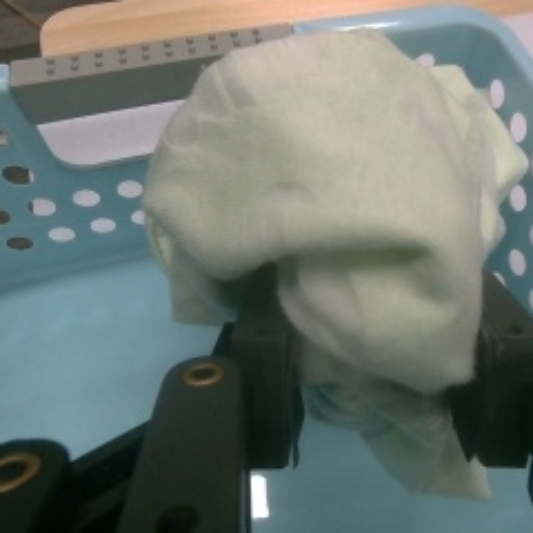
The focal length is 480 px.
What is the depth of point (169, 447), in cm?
5.6
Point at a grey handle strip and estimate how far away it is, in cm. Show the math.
Pixel: (141, 69)
Endpoints: (149, 42), (157, 103)
Apparent size = √((157 - 149)² + (103 - 42)²) = 62 px
True size ≈ 1.7 cm
Distance from the camera = focal length × true size / apparent size = 480 × 1.7 / 62 = 13.2 cm
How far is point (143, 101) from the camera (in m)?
0.14
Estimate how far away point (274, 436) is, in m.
0.08
